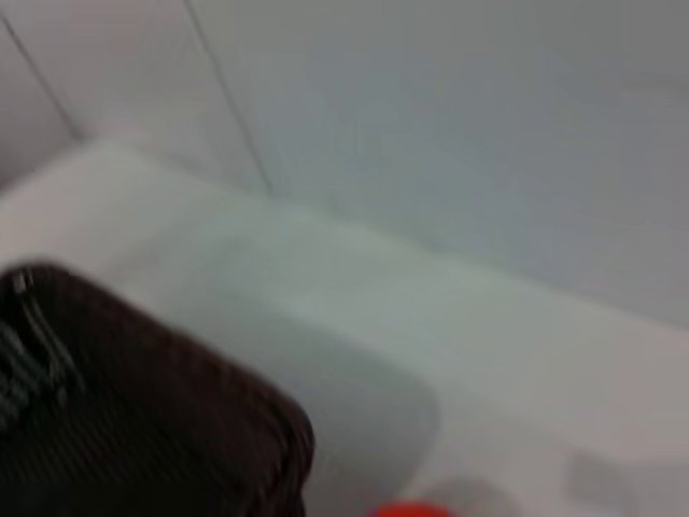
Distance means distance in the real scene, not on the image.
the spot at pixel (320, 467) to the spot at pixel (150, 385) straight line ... 5.3 inches.
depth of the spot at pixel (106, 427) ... 20.2 inches.
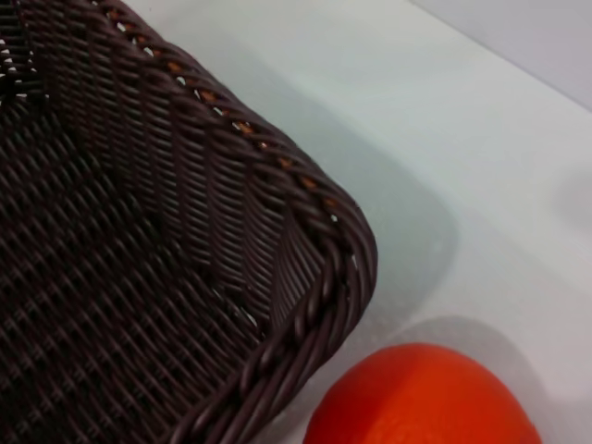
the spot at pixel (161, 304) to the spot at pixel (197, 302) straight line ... 0.8 inches.
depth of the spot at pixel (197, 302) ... 13.0 inches.
